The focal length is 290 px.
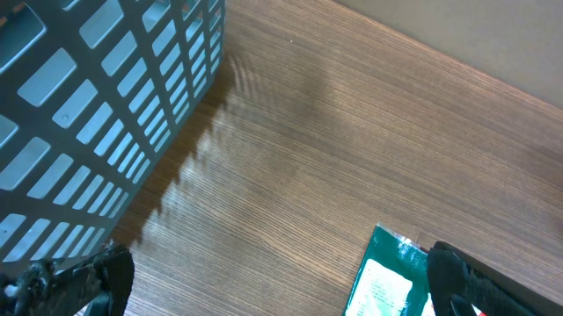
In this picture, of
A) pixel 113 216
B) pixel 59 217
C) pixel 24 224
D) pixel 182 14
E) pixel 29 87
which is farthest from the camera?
pixel 113 216

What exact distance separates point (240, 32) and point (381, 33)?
8.54 inches

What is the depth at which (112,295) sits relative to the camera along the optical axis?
82 mm

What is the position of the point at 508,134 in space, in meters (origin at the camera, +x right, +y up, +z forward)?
(0.323, 0.035, 0.403)

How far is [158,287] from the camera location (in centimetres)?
28.7

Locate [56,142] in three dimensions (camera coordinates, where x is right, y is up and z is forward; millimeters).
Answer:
(-116, 8, 144)

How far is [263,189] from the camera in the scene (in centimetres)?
33.5

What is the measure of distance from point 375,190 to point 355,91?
0.463ft

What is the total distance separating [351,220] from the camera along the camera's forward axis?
0.34 metres

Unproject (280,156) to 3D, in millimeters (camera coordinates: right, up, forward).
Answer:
(-3, 3, 352)

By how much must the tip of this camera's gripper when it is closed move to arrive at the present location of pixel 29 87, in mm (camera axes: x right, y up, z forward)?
(-103, 63, 21)

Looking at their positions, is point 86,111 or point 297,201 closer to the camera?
point 86,111

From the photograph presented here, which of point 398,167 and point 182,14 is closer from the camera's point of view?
point 182,14

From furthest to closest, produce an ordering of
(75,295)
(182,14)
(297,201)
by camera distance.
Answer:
1. (297,201)
2. (182,14)
3. (75,295)

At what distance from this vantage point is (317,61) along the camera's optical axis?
1.343ft

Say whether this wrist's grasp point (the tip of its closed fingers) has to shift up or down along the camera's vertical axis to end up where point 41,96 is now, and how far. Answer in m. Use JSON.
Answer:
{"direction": "up", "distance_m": 0.061}

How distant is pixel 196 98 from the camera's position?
1.056ft

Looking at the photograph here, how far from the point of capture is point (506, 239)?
1.144ft

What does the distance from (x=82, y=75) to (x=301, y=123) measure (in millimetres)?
261

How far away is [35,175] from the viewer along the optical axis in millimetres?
141

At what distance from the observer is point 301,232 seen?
32.3cm

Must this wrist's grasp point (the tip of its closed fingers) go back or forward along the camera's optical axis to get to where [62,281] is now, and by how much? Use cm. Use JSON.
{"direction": "back", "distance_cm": 2.8}

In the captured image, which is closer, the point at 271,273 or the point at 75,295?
the point at 75,295

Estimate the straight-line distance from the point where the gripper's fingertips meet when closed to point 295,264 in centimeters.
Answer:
23.0

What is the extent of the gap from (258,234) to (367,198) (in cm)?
13.8

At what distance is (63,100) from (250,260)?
0.23 metres

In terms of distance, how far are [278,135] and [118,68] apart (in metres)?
0.22
